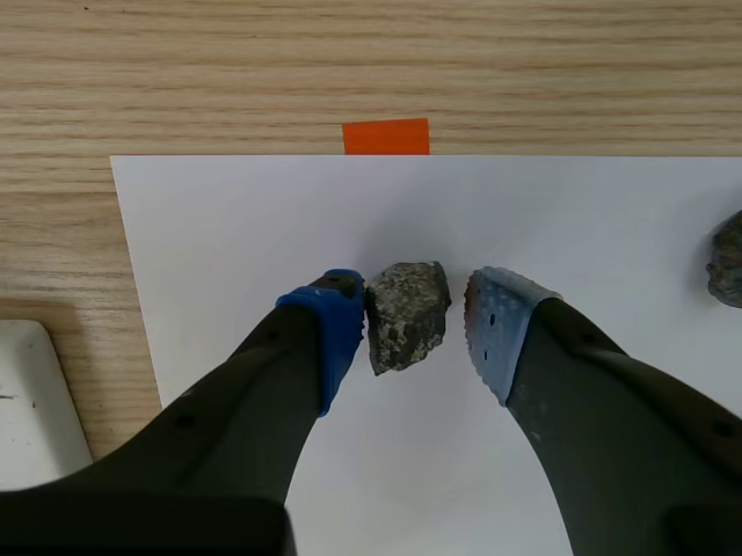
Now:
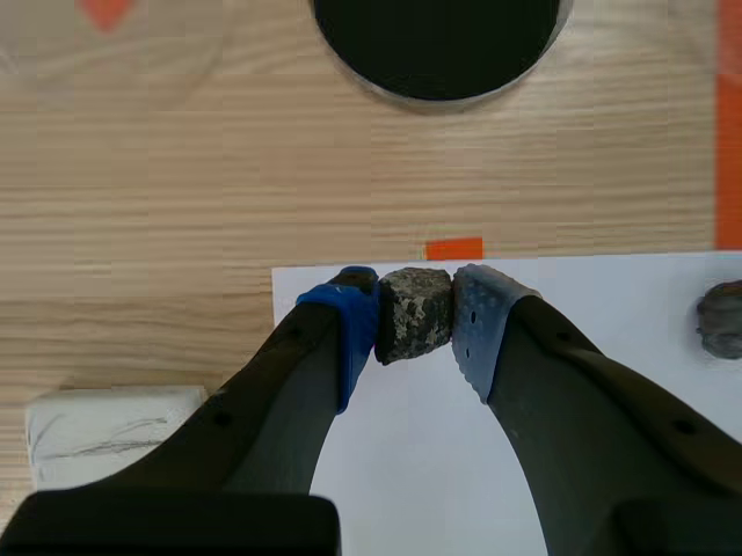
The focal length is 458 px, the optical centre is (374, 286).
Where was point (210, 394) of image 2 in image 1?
[51, 329]
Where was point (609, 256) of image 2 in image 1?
[609, 157]
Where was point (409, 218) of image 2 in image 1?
[318, 84]
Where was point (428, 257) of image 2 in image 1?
[348, 147]
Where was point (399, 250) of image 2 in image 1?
[303, 136]
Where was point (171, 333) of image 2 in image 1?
out of view
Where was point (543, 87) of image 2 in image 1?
out of view
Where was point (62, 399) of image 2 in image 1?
out of view
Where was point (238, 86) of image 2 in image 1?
out of view
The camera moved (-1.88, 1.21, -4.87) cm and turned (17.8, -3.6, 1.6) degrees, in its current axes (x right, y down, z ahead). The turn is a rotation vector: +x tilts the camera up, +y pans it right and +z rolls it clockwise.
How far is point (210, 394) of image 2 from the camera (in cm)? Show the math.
Match in image 1: (51, 329)
Lens distortion: small
With the camera's turn undone = (51, 329) rotated by (-17.8, 3.6, -1.6) degrees = (71, 486)
Disparity in x = 71 − 210 = -139 px
Pixels from centre = 71 − 374 = -303 px
Depth = (focal length × move right − pixels from centre × move ahead) ÷ disparity = (458 × (-1.88) − (-303) × (-4.87)) ÷ (-139) = (-861.04 − 1475.61) ÷ (-139) = -2336.65 ÷ (-139) = 16.8 cm
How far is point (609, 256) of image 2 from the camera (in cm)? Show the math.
Match in image 1: (609, 157)
Lens distortion: small
With the camera's turn undone = (609, 157) rotated by (-17.8, 3.6, -1.6) degrees = (635, 294)
Disparity in y = 294 − 256 = 38 px
Pixels from centre = 294 − 286 = 8 px
Depth = (focal length × move down − pixels from centre × move ahead) ÷ disparity = (458 × 1.21 − 8 × (-4.87)) ÷ 38 = (554.18 − (-38.96)) ÷ 38 = 593.14 ÷ 38 = 15.6 cm
